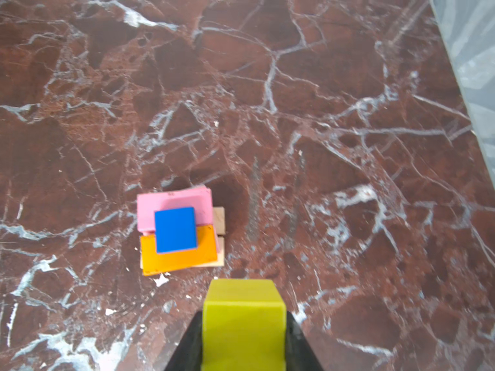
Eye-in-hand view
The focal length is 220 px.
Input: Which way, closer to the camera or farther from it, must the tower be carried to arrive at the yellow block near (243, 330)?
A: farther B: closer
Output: B
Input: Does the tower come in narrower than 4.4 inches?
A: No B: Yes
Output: B
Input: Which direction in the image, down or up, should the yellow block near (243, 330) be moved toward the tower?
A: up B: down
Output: A
